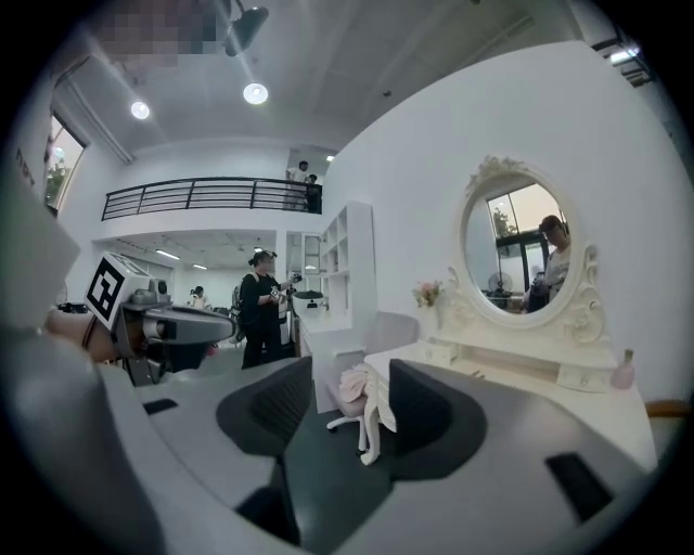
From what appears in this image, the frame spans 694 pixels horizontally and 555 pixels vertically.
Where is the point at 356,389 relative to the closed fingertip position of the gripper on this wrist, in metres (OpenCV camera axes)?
(0.053, 0.607, 0.752)

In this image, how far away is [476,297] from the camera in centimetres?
60.1

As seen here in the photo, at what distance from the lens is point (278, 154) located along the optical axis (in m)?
3.566

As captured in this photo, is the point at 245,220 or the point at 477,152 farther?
the point at 245,220

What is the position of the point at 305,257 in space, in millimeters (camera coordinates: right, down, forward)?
(-614, -298, 2272)

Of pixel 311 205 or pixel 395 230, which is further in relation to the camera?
pixel 311 205

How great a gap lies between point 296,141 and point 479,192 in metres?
4.910

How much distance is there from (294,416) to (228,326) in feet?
0.481

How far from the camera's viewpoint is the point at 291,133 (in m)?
3.489

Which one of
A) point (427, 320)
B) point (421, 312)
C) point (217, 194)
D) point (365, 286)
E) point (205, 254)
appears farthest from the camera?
point (205, 254)

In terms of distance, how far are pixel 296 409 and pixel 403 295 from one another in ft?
3.660

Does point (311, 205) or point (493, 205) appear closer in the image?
point (493, 205)

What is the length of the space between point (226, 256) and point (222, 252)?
0.159 metres

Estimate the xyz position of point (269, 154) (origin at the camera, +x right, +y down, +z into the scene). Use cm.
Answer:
(-209.4, -329.4, 347.9)

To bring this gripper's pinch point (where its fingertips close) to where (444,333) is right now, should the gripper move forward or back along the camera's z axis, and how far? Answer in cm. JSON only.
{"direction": "forward", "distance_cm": 59.8}

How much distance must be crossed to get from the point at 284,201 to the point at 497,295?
3746 mm

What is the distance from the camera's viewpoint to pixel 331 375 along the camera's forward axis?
1214 mm

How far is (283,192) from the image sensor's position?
319.5cm

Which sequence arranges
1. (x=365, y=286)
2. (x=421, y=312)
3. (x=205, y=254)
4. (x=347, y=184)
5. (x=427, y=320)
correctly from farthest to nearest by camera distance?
1. (x=205, y=254)
2. (x=347, y=184)
3. (x=365, y=286)
4. (x=421, y=312)
5. (x=427, y=320)

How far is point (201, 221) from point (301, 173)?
2.463 metres

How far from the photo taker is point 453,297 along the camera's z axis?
0.720 m

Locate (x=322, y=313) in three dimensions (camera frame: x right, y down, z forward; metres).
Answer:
(-0.333, 0.459, 2.066)

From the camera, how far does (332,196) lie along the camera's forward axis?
268.0cm

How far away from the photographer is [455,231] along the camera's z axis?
2.266 feet

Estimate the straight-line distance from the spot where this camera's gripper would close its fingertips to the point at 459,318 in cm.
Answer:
78.2

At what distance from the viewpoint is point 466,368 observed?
0.493 metres

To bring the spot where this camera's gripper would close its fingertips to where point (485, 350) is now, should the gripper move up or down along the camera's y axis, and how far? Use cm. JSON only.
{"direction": "down", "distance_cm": 24.5}
